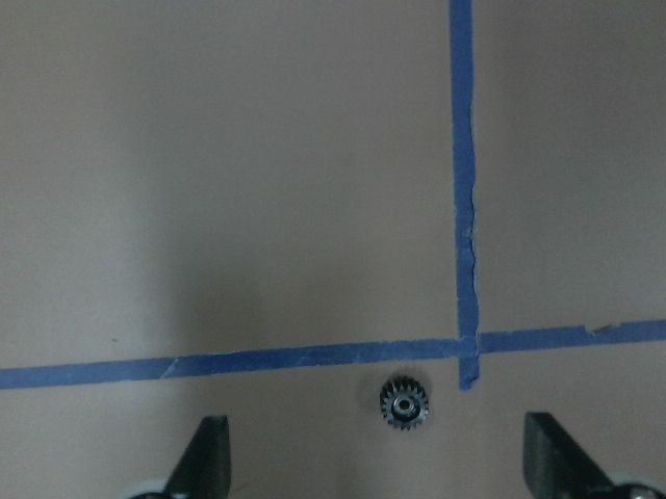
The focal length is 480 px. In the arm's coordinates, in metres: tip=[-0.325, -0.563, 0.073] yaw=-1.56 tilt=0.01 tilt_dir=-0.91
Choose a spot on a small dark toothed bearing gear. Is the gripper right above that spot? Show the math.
Small dark toothed bearing gear: at (403, 399)
Where the gripper would land: (361, 358)
Offset right in the picture ≈ 0.019 m
Offset up in the picture ≈ -0.020 m
Picture right, in the arm's axes = (cos(yaw), sin(yaw)) = (cos(-1.56), sin(-1.56)) = (0.011, -1.000)
Picture up, in the arm's axes = (-sin(yaw), cos(yaw)) = (1.000, 0.011)
Move = offset right * picture right + offset up * picture up = 0.019 * (0.011, -1.000) + (-0.020) * (1.000, 0.011) = (-0.020, -0.019) m
New position = tip + move = (-0.325, -0.563) + (-0.020, -0.019) = (-0.345, -0.582) m
Distance to move = sqrt((-0.020)^2 + (-0.019)^2) = 0.028 m
Lined up (within 0.02 m)? 0.028 >= 0.02, so no
